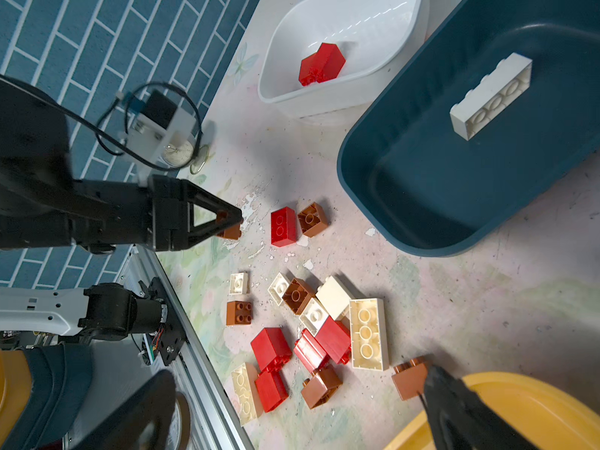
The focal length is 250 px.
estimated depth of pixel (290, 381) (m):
0.313
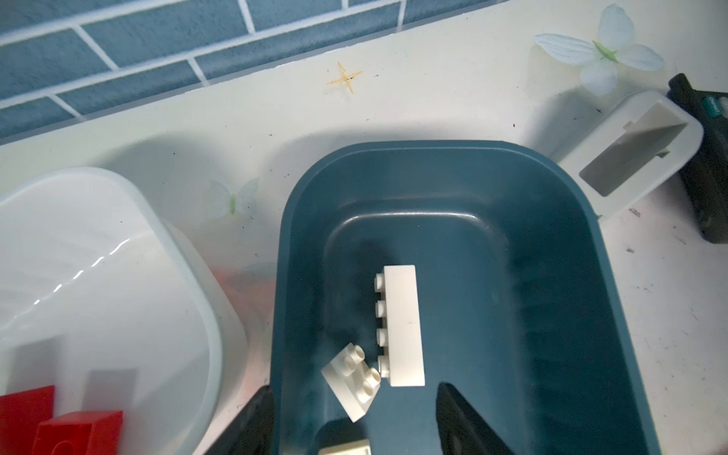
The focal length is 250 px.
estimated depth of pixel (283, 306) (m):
0.120
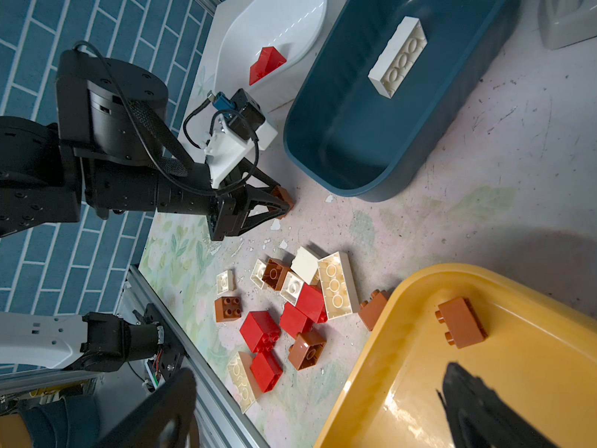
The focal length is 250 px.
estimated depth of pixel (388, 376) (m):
0.226
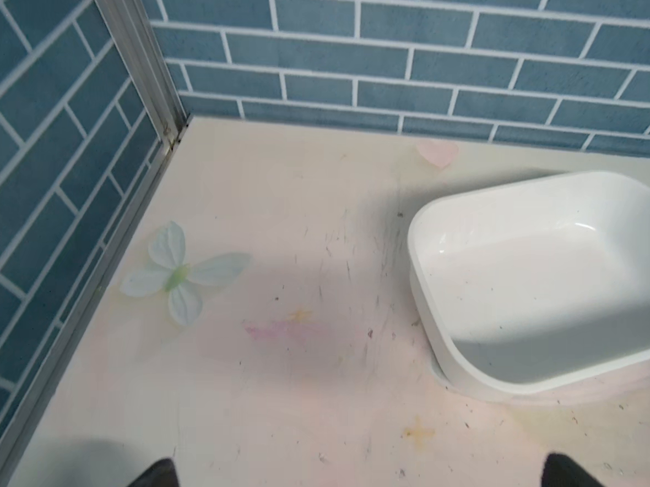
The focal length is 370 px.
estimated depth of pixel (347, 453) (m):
0.272
